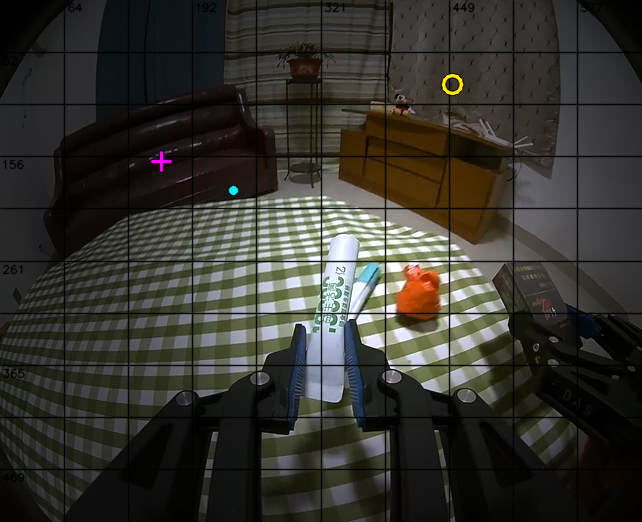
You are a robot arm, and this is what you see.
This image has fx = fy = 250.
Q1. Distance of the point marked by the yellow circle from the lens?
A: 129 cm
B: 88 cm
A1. A

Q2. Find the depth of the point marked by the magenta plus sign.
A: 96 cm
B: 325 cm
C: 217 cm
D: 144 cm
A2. D

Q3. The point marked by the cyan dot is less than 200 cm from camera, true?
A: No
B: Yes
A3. B

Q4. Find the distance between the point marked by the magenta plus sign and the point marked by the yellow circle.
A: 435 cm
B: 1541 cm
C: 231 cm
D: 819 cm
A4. C

